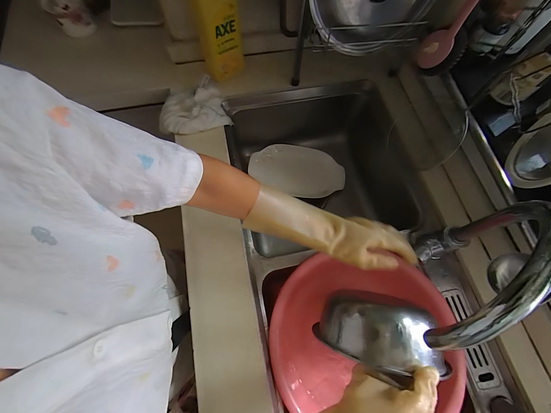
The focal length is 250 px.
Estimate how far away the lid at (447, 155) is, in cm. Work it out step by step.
Endpoints: (469, 106), (420, 171)
Actual size ~ 17.7 cm
Size in pixels = sqrt((469 - 420)**2 + (171 - 106)**2) = 81 px
Depth = focal length * actual size / size in pixels = 250 * 17.7 / 81 = 54.6 cm
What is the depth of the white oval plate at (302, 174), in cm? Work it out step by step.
Endpoints: (248, 164), (345, 180)
Actual size ~ 32.6 cm
Size in pixels = sqrt((345 - 248)**2 + (180 - 164)**2) = 98 px
Depth = focal length * actual size / size in pixels = 250 * 32.6 / 98 = 83.2 cm
